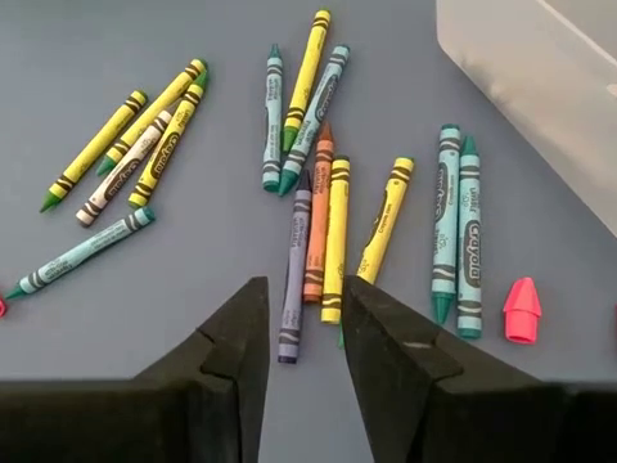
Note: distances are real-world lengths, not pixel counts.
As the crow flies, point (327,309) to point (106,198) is 13.5 cm.
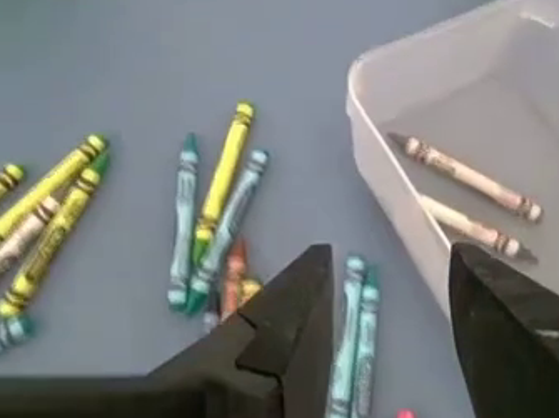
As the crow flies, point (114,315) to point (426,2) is 25.1 cm.
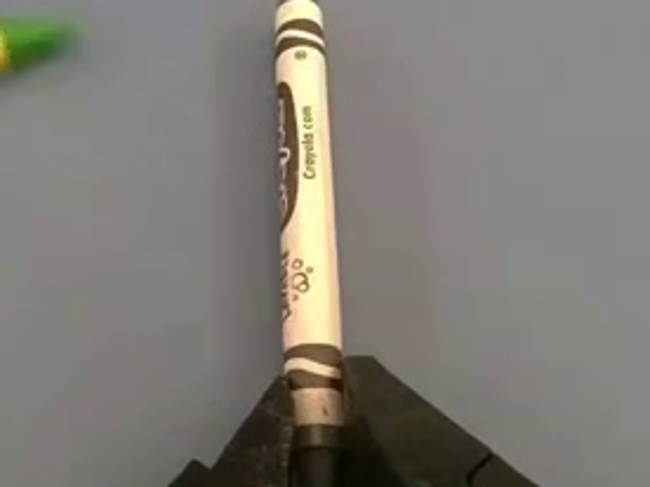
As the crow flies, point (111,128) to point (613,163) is 9.2 cm.
